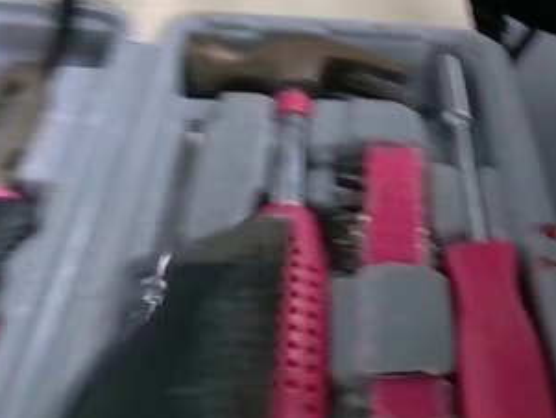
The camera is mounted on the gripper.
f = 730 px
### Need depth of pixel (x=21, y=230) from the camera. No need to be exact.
Around 19 centimeters

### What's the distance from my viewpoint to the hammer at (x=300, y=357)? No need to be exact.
Around 16 centimeters

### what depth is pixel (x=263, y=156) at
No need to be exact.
Around 21 centimeters

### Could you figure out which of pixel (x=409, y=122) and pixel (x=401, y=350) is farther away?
Pixel (x=409, y=122)

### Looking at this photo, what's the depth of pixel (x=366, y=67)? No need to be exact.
Around 24 centimeters

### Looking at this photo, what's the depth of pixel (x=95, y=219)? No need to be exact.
Around 19 centimeters

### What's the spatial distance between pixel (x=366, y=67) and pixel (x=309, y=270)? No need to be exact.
Around 9 centimeters

